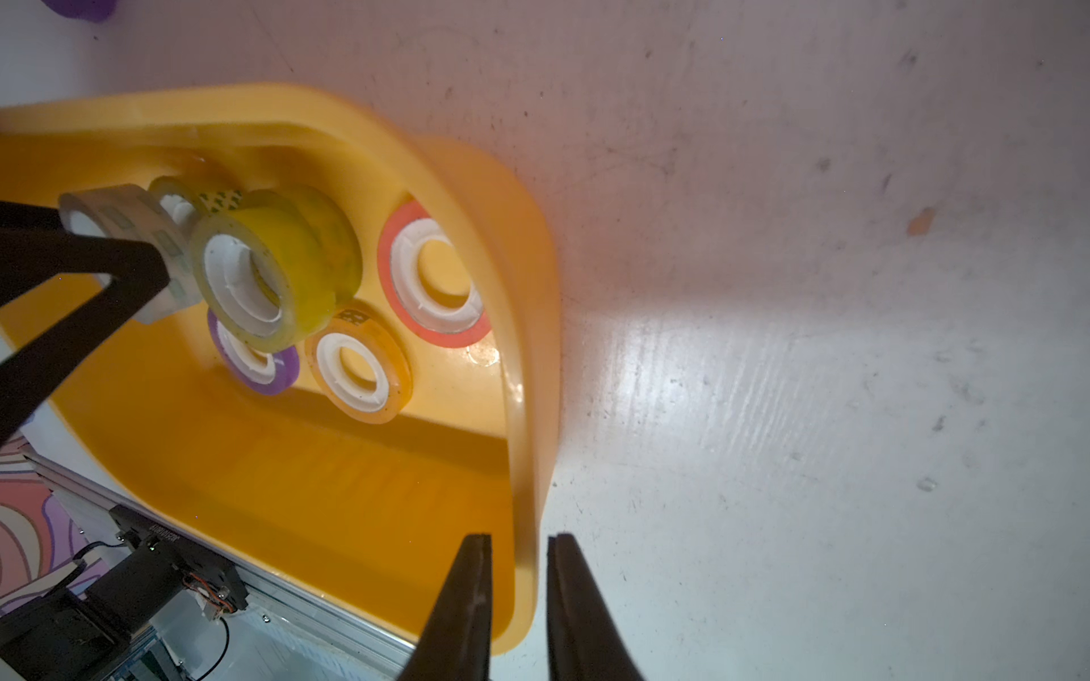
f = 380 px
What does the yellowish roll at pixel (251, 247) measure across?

5.2 cm

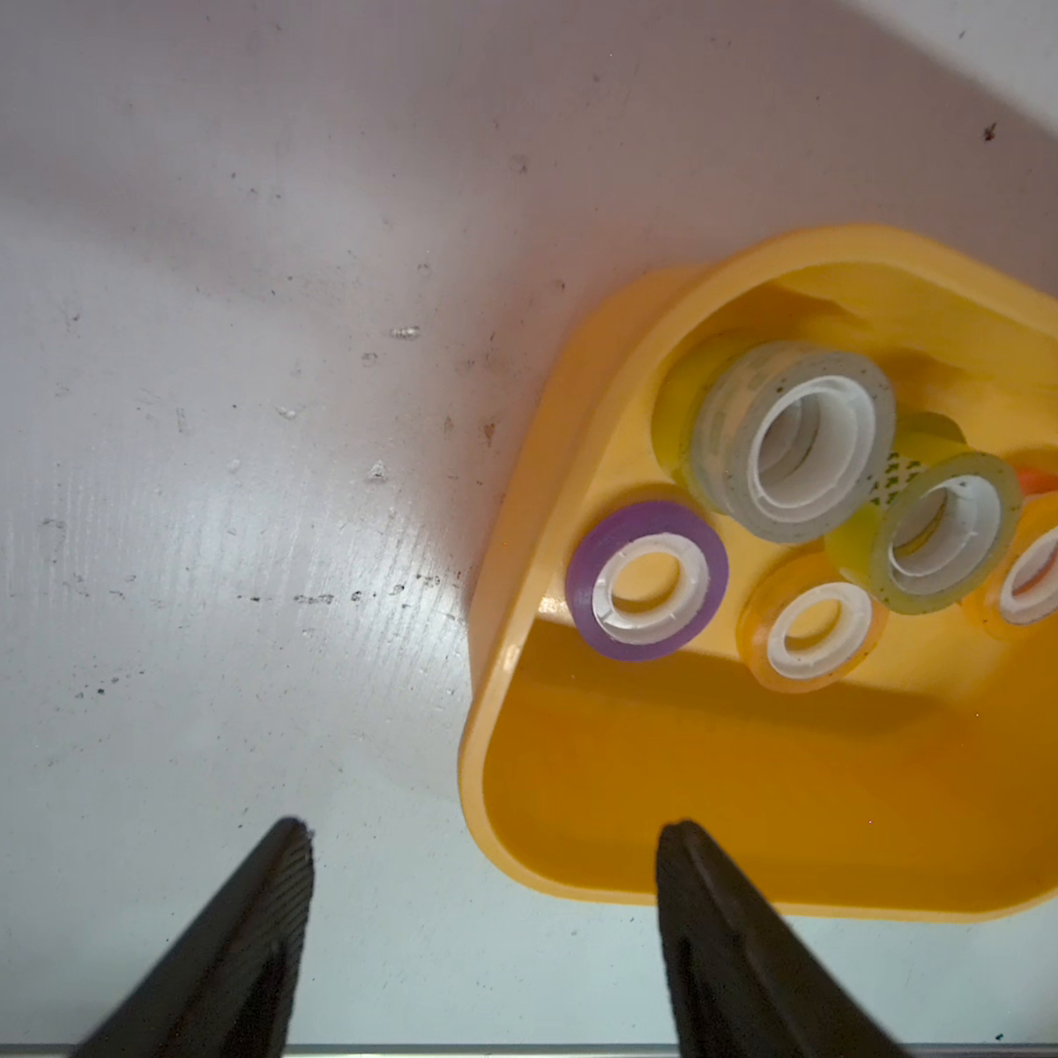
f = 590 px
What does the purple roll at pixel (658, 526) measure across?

5.3 cm

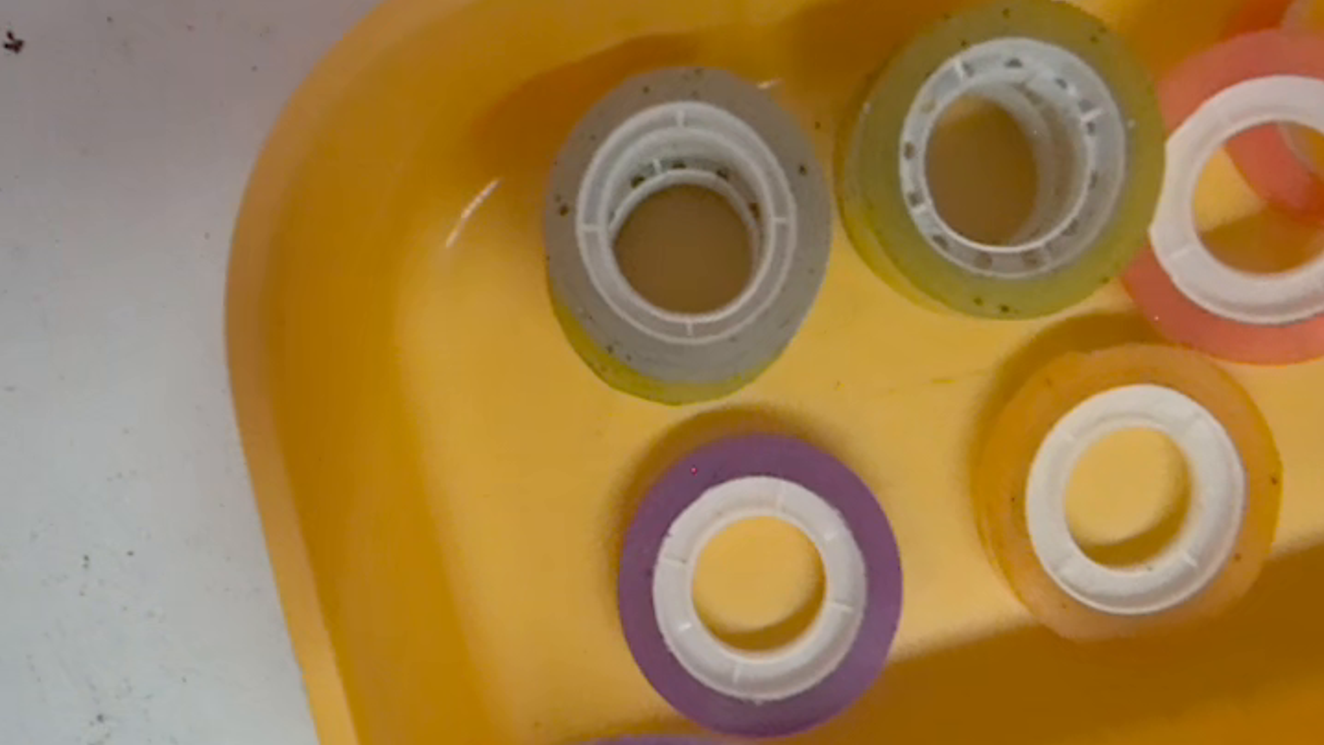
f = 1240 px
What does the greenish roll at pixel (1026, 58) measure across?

4.9 cm

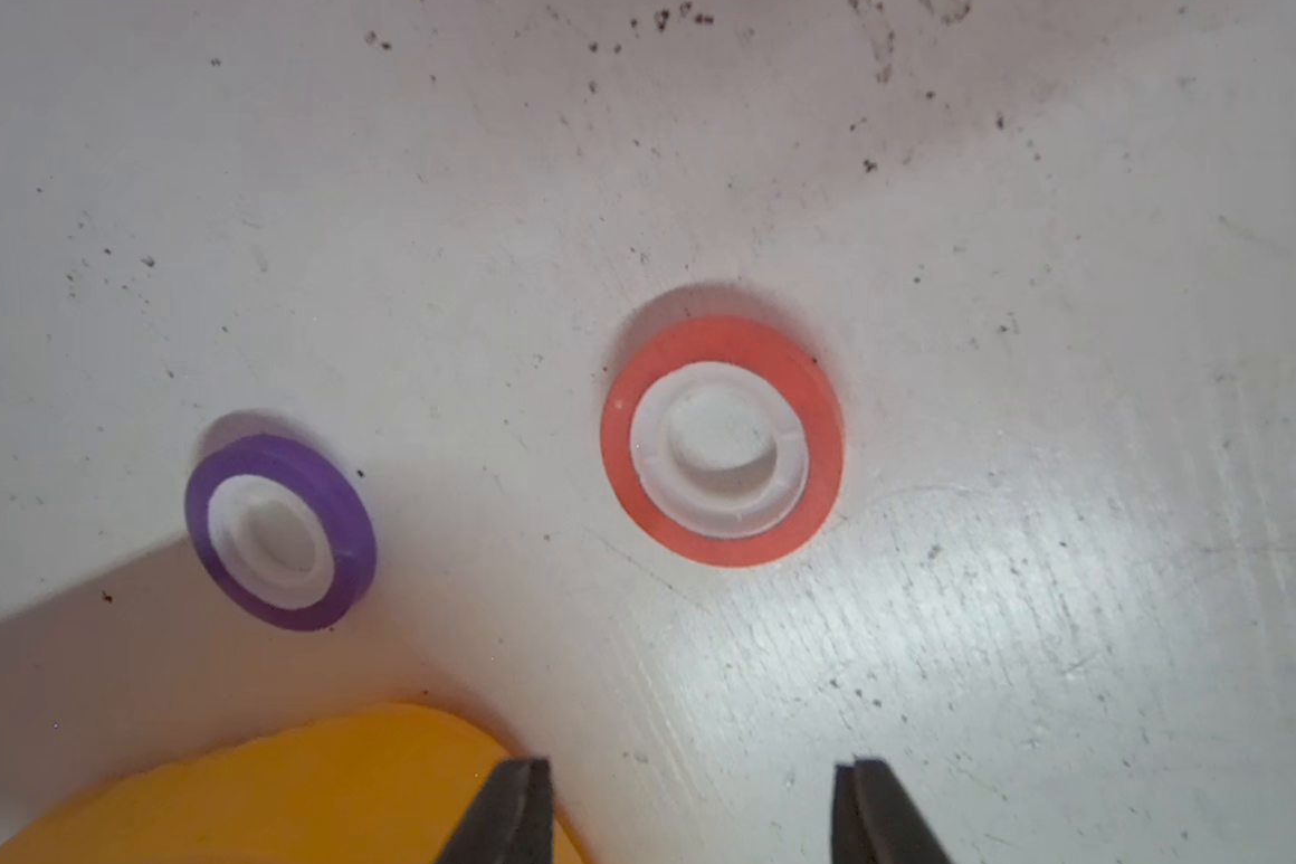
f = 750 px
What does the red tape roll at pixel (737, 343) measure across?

5.5 cm

